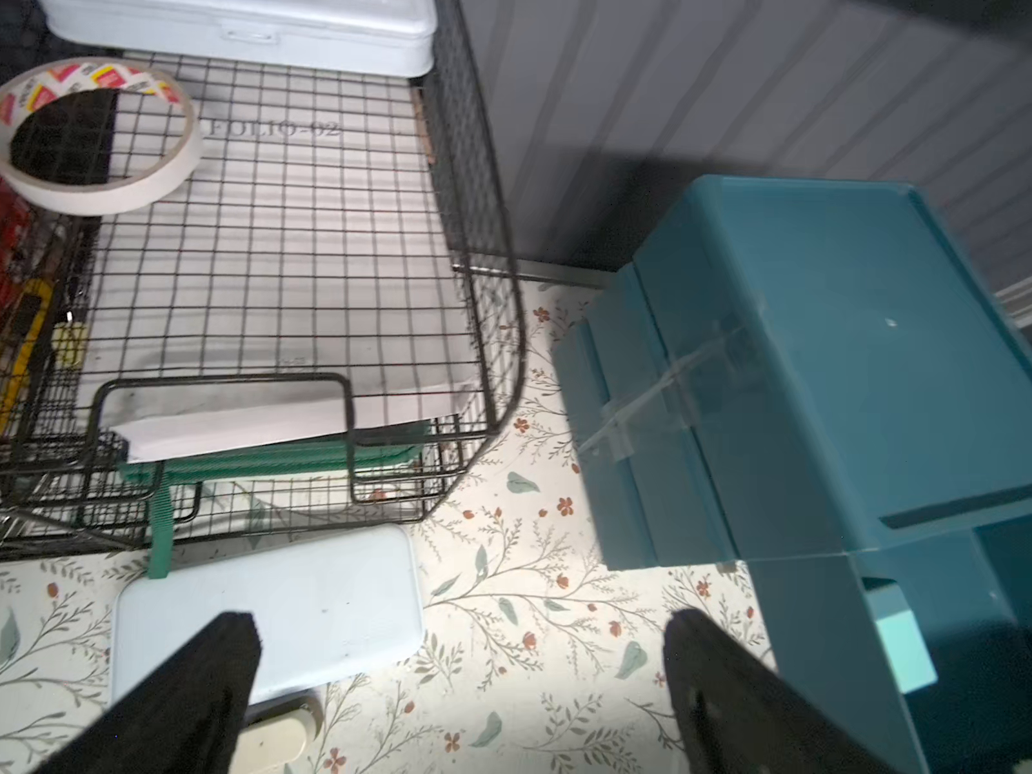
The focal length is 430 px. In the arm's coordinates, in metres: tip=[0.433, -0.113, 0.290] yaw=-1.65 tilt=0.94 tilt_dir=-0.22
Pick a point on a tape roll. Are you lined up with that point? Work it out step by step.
Tape roll: at (89, 194)
Spot straight below the gripper: (392, 619)
Offset right in the image: about -0.148 m
Offset up in the image: about 0.154 m
Image right, in the arm's axes = (cos(yaw), sin(yaw)) = (cos(-1.65), sin(-1.65)) = (-0.079, -0.997)
Image up, in the arm's axes = (-sin(yaw), cos(yaw)) = (0.997, -0.079)
Move = offset right * image right + offset up * image up = -0.148 * (-0.079, -0.997) + 0.154 * (0.997, -0.079) = (0.165, 0.135) m
New position = tip + move = (0.433, -0.113) + (0.165, 0.135) = (0.598, 0.022) m
Length of the move = sqrt(0.165^2 + 0.135^2) = 0.213 m
Lined up (within 0.02 m)? 0.213 >= 0.02, so no
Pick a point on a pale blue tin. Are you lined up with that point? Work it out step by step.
Pale blue tin: at (271, 609)
Spot straight below the gripper: (392, 619)
Offset right in the image: about -0.085 m
Offset up in the image: about 0.006 m
Image right, in the arm's axes = (cos(yaw), sin(yaw)) = (cos(-1.65), sin(-1.65)) = (-0.079, -0.997)
Image up, in the arm's axes = (-sin(yaw), cos(yaw)) = (0.997, -0.079)
Move = offset right * image right + offset up * image up = -0.085 * (-0.079, -0.997) + 0.006 * (0.997, -0.079) = (0.013, 0.084) m
New position = tip + move = (0.433, -0.113) + (0.013, 0.084) = (0.446, -0.029) m
Length of the move = sqrt(0.013^2 + 0.084^2) = 0.085 m
Lined up (within 0.02 m)? 0.085 >= 0.02, so no
